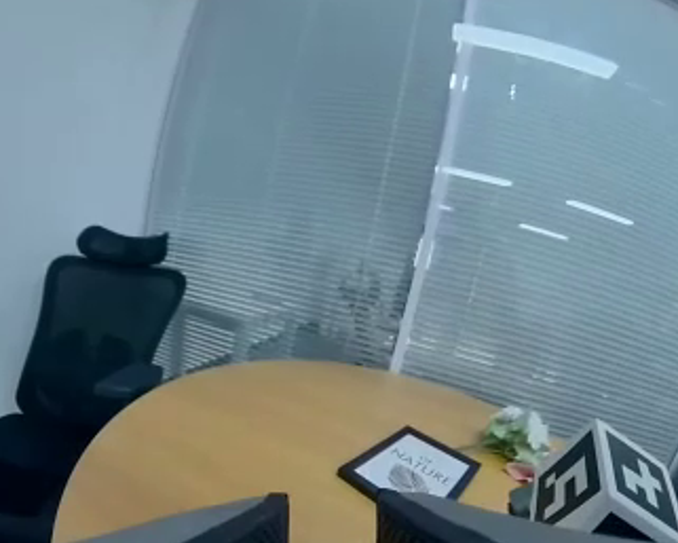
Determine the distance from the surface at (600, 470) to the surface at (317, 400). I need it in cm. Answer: 54.8 centimeters
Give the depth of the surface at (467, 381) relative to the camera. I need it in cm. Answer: 87.6 centimeters
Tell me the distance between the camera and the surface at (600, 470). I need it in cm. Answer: 11.6 centimeters
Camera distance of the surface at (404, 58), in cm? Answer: 95.5 centimeters
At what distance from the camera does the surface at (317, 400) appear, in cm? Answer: 60.7 centimeters
